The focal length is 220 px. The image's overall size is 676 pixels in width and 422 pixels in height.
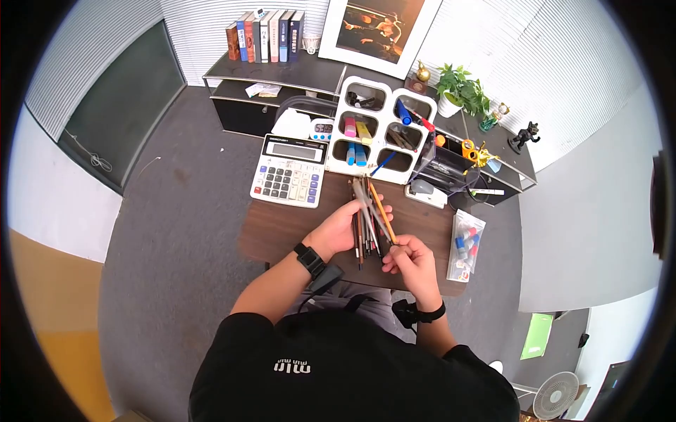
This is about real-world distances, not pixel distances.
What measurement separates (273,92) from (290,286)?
1062mm

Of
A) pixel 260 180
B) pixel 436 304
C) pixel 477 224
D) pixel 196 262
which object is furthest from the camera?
pixel 196 262

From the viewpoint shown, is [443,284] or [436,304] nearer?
[436,304]

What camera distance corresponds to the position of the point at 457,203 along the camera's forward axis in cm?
56.9

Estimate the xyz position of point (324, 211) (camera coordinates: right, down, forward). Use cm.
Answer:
(-3.1, 0.2, 48.9)

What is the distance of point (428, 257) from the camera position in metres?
0.379

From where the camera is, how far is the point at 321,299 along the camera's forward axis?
594 millimetres

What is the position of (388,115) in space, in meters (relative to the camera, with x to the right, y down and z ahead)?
(0.107, -0.202, 0.423)

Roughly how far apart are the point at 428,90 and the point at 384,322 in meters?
1.103

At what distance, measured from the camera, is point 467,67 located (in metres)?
0.887

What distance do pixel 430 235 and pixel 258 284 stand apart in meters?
0.405

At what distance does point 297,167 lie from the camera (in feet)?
1.623

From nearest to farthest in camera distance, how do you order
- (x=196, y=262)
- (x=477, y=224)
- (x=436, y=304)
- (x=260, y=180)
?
(x=436, y=304) < (x=260, y=180) < (x=477, y=224) < (x=196, y=262)

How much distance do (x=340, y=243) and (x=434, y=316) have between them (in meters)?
0.244

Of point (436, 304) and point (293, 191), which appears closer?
point (436, 304)

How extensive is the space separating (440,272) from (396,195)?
233 millimetres

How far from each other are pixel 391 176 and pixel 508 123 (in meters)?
1.353

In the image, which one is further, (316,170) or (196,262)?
(196,262)

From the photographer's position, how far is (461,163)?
1.620ft

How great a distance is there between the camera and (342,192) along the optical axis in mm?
525

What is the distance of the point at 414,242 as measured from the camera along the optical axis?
0.399m

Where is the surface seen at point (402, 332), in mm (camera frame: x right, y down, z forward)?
(201, 380, 578)

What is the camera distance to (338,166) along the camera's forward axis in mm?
504
